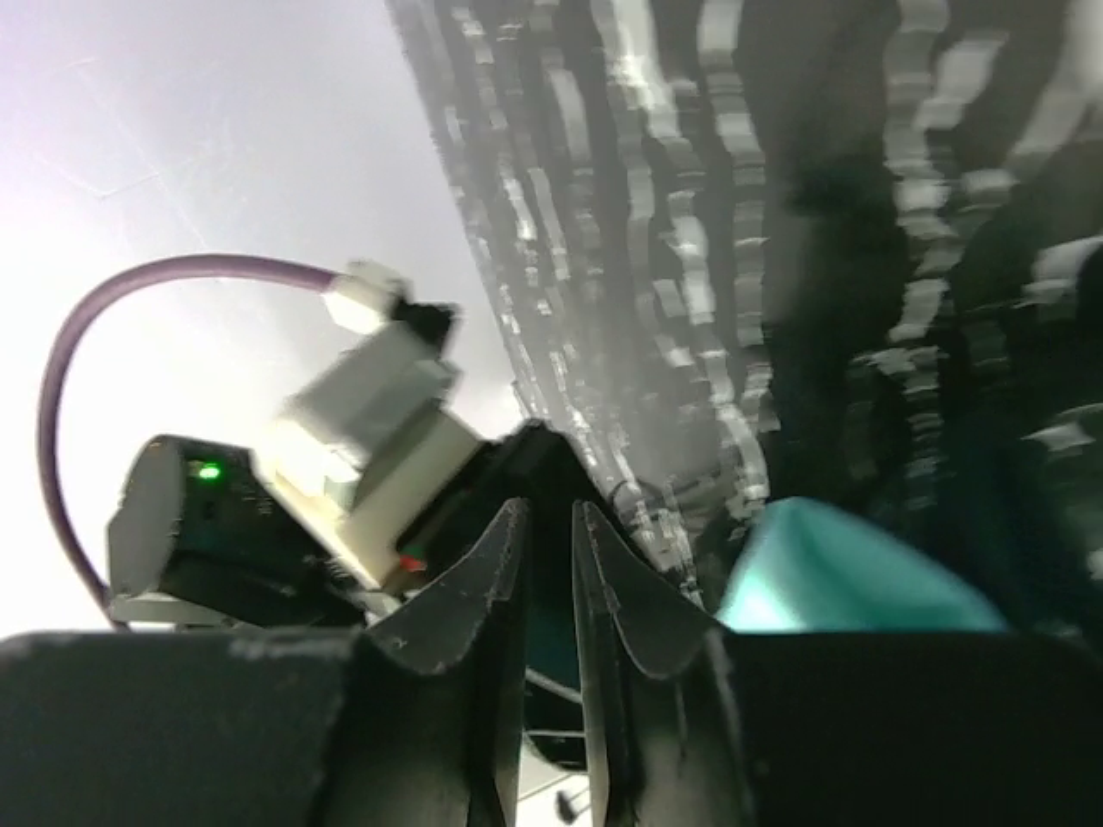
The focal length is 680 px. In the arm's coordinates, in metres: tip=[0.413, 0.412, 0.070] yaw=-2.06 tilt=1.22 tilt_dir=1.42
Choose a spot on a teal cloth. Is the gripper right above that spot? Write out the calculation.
Teal cloth: pixel (817, 569)
Where the gripper would land: (771, 421)
Offset right in the picture ≈ 0.034 m
Offset up in the picture ≈ 0.021 m, ignoring height (the point only appears below the landing spot because of the viewpoint)
Picture right, in the arm's axes = (cos(yaw), sin(yaw)) = (cos(-2.06), sin(-2.06)) = (-0.470, -0.883)
Picture up, in the arm's axes = (-sin(yaw), cos(yaw)) = (0.883, -0.470)
Move = offset right × picture right + offset up × picture up = 0.034 × (-0.470, -0.883) + 0.021 × (0.883, -0.470) = (0.003, -0.040) m
Target = tip + move = (0.413, 0.412) + (0.003, -0.040) = (0.416, 0.372) m
Distance to move = √(0.003² + (-0.040)²) = 0.040 m
Lined up (within 0.02 m)? 0.040 ≥ 0.02, so no
